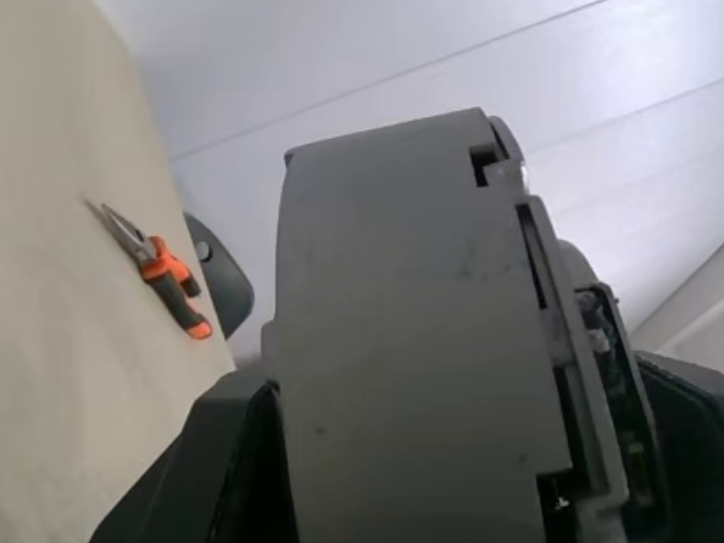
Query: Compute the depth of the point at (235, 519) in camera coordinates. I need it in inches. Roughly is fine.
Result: 3 inches
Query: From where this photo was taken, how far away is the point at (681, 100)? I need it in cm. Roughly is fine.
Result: 101 centimetres
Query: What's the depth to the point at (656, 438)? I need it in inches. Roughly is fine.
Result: 3 inches
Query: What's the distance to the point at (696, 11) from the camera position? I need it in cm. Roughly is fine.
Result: 88 centimetres
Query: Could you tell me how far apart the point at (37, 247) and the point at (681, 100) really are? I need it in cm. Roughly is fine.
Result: 96 centimetres
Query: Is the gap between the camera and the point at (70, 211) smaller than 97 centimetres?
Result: yes
